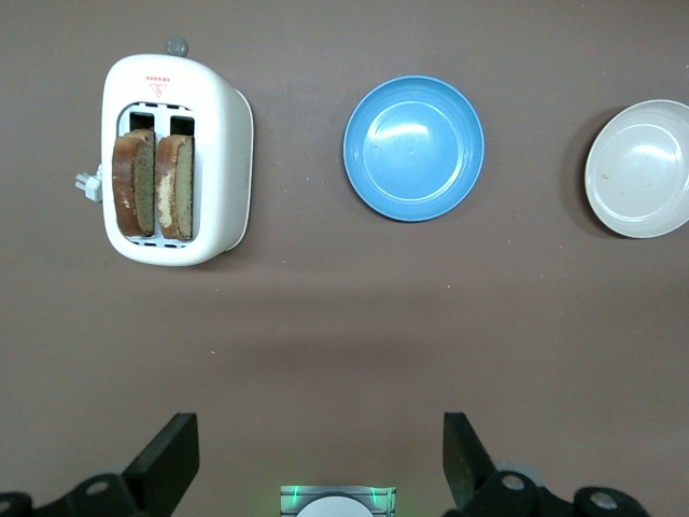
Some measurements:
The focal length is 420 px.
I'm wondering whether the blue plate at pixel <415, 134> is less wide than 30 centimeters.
Yes

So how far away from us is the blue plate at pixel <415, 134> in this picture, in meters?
Approximately 0.596 meters.

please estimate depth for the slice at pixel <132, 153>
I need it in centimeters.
Roughly 39.0 centimeters.

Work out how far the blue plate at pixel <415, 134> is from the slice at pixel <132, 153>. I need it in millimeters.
The distance is about 371 millimeters.

